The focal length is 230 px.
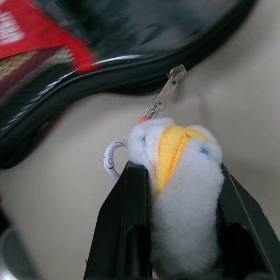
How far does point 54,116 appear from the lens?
0.178m

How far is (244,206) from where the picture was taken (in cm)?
6.0

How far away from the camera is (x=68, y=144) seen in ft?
0.567

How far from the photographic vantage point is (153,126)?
0.261ft

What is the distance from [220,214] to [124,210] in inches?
1.01

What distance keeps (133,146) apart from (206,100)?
80mm

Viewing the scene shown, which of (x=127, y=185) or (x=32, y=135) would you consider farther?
(x=32, y=135)

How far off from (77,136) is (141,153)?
0.105 meters

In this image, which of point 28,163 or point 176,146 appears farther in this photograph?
point 28,163

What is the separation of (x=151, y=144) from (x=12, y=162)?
0.155 metres

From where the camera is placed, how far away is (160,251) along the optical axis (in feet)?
0.198

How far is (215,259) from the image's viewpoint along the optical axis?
6.0cm

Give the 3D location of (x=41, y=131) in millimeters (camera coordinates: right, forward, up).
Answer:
(-77, 181, 7)

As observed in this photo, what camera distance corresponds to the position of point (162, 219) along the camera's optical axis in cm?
6.2

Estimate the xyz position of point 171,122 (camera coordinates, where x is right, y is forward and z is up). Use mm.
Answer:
(11, 81, 6)

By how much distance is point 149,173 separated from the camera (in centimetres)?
7.1

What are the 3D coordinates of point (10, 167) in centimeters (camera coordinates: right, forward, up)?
(-10.3, 18.6, -2.2)

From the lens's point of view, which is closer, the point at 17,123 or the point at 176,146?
the point at 176,146

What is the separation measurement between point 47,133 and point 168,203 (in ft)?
0.469

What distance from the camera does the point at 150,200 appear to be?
0.217 feet

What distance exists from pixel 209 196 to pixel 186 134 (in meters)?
0.020
